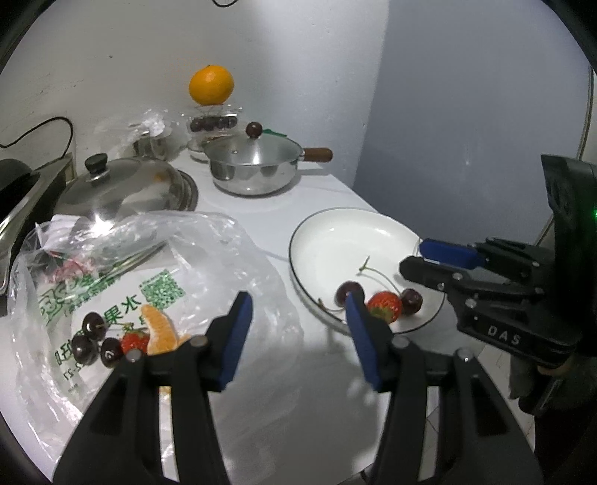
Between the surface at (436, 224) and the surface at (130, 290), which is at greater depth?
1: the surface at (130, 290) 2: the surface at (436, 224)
2
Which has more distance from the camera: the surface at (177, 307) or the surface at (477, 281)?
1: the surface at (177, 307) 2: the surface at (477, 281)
1
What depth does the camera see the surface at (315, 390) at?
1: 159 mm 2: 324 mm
1
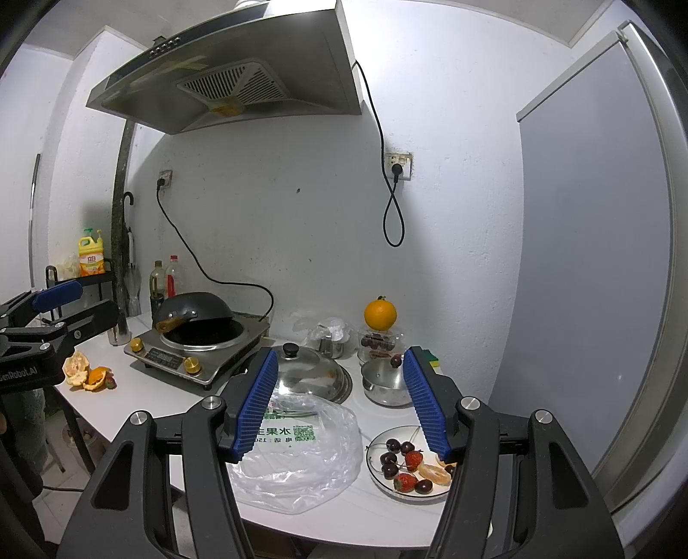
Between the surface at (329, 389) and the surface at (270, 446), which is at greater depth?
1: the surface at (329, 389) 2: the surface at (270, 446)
1
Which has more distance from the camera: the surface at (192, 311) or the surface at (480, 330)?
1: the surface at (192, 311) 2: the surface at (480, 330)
2
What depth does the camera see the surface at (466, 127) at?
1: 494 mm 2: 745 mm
2
